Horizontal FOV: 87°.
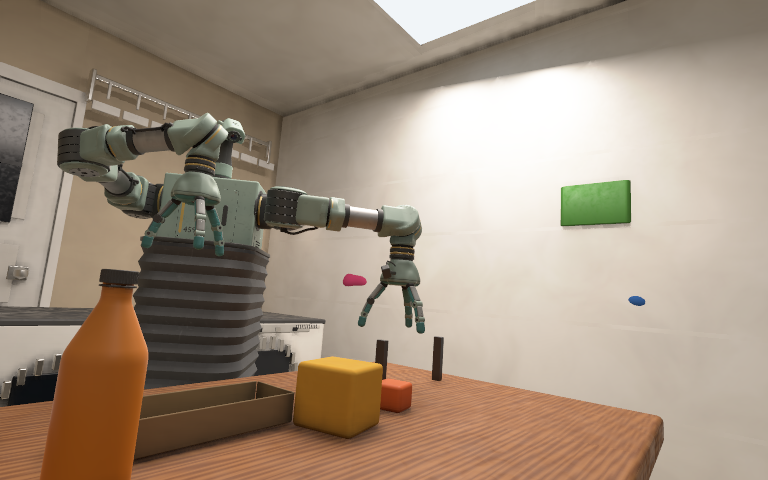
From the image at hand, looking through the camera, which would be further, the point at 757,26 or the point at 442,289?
the point at 442,289

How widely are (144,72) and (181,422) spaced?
3.286 m

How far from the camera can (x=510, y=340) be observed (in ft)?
7.528

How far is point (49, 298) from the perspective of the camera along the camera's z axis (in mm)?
2462

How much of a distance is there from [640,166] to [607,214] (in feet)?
0.909

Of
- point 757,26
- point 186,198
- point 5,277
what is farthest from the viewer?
point 5,277

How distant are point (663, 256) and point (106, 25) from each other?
3.644m

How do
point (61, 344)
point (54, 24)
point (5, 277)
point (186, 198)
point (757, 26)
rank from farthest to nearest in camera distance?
point (54, 24), point (5, 277), point (757, 26), point (61, 344), point (186, 198)

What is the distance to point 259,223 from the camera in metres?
1.255

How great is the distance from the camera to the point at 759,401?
1642 mm

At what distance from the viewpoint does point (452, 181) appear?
268.8 centimetres

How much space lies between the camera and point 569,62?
2329 millimetres

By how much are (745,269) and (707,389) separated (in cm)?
53.4

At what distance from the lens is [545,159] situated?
91.70 inches

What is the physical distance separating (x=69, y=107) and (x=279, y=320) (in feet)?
6.334

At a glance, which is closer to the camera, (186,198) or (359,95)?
(186,198)

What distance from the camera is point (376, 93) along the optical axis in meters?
3.248

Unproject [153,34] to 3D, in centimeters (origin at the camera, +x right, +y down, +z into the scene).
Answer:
(-160.0, -142.6, 283.9)

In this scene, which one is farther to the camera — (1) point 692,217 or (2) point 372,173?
(2) point 372,173

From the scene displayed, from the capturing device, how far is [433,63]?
2.945 meters

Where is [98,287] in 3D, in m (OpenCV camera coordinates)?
(-1.929, 0.321, 2.764)

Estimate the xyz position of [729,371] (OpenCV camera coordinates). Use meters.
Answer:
(1.445, 0.550, 1.711)

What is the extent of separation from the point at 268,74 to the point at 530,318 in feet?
8.718
